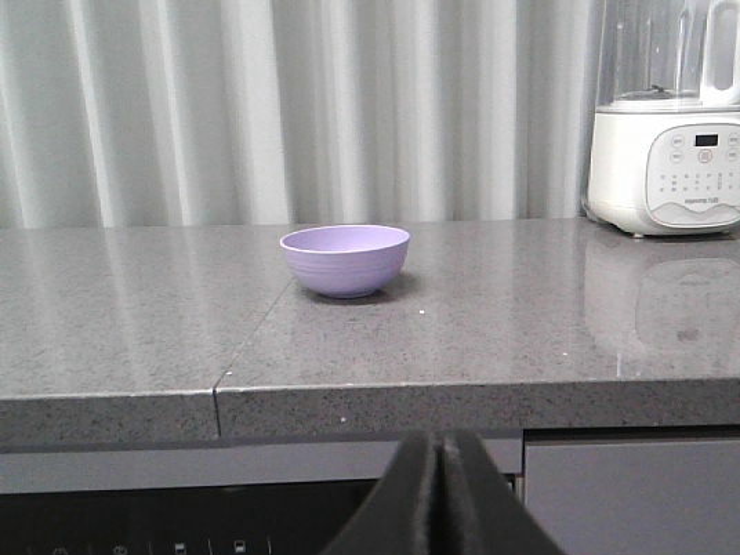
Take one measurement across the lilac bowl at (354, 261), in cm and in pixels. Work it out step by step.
Physical span ≈ 11.6 cm
Edge pixels: (287, 261), (403, 261)
Apparent span = 403 − 287 = 116 px
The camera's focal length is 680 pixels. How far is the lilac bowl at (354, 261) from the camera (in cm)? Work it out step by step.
Distance = focal length × physical span ÷ apparent span = 680 × 11.6 ÷ 116 = 68.0 cm
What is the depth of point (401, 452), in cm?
10.6
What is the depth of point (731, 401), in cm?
51.2
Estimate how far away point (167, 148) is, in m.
1.11
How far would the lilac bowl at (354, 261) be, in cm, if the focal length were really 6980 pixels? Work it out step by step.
Distance = focal length × physical span ÷ apparent span = 6980 × 11.6 ÷ 116 = 698.0 cm
